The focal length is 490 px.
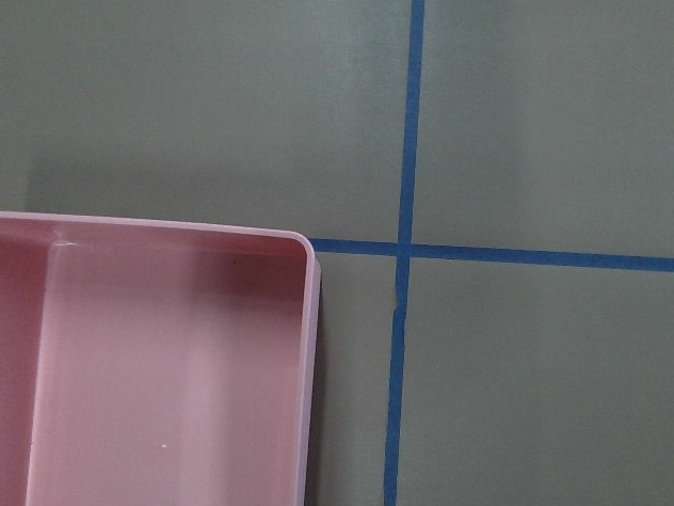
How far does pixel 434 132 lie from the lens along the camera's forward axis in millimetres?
382

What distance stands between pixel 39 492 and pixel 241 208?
27.7cm

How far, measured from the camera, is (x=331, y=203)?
0.387 metres

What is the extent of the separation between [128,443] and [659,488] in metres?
0.399

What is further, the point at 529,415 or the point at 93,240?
the point at 93,240

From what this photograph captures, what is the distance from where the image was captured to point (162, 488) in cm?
38.4

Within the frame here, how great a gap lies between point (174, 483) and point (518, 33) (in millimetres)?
438

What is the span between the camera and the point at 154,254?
394 millimetres

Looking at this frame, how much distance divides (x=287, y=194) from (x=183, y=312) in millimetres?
124

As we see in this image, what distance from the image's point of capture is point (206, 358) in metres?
0.386

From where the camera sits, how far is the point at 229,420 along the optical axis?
1.252ft

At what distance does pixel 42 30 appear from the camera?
417 millimetres

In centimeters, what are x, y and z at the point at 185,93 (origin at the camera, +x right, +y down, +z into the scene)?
(-12.4, -13.0, 40.2)

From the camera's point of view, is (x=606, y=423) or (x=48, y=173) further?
(x=48, y=173)

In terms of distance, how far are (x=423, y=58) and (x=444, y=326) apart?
0.209m

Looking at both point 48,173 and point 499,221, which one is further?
point 48,173

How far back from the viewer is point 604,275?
0.366 metres

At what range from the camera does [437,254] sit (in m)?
0.378

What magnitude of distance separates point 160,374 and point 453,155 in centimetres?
28.6

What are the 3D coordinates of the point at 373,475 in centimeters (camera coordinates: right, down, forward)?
(2.8, 16.8, 37.3)

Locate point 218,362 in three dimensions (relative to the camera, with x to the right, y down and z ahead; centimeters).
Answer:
(-9.3, 8.5, 38.5)
